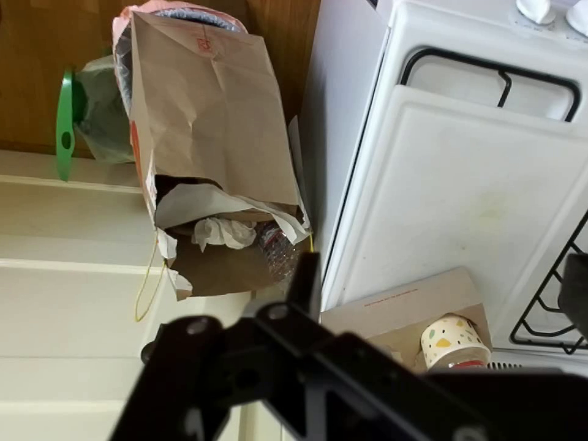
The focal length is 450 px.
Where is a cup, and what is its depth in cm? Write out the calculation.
Location: (448, 338)
Edge pixels: (420, 343), (481, 339)
Size in the image = √((481 - 420)² + (343 - 339)²) = 61 px
True size ≈ 7.7 cm
Depth = focal length · true size / size in the image = 450 · 7.7 / 61 = 56.8 cm
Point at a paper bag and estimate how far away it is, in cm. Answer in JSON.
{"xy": [217, 122], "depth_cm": 67.0}
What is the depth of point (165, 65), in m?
0.67
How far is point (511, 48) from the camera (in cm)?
46.3
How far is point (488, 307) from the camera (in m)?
0.70
